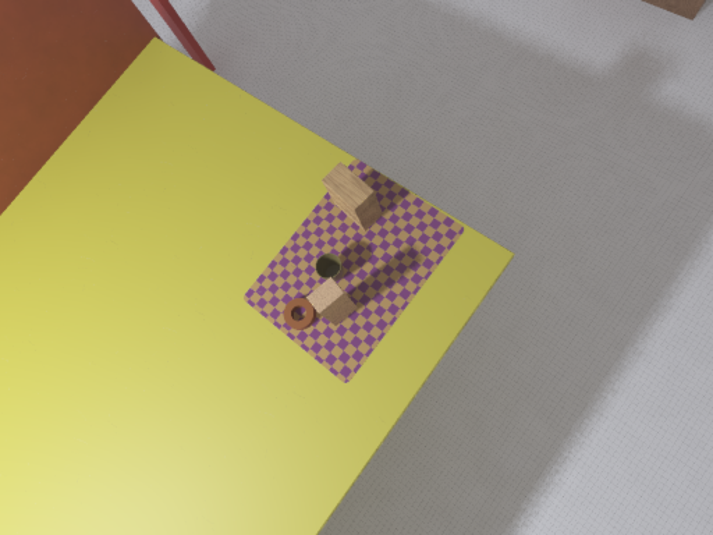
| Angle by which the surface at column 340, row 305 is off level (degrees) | 89 |
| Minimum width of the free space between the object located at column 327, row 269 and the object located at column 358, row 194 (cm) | 8.3 |
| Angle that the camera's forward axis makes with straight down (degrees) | 20 |
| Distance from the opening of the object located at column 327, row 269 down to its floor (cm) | 5.2 |
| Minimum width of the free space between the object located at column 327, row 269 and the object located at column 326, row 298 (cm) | 2.4 |
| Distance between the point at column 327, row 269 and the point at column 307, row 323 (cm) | 12.2 |
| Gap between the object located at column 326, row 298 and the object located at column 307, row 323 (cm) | 1.8 |
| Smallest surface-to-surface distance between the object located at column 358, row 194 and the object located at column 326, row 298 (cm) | 13.8 |
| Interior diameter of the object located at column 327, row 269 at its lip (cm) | 5.0 |
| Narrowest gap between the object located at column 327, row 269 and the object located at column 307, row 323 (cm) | 5.5 |
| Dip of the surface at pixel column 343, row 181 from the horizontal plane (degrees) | 0 |
